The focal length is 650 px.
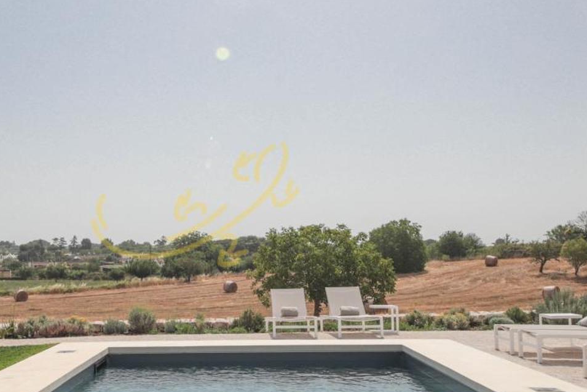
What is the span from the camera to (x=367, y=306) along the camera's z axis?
14.0 metres

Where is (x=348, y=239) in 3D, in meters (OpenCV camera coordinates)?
(1.11, 0.93, 14.09)

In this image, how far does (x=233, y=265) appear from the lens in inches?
1794

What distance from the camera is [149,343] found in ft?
30.5

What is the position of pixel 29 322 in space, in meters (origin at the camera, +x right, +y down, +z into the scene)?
(-4.78, 2.30, 11.26)

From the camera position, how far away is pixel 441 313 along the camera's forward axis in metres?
17.7

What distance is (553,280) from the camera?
28794 mm

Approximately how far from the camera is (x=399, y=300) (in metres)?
24.5

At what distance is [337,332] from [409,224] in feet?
82.5

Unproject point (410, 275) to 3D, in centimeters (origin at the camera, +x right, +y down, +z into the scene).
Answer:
(560, 394, 3308)

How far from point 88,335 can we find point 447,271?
2518 cm

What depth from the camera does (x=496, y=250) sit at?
40607 mm

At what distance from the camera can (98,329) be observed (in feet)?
37.9

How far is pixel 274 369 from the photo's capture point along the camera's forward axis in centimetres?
867
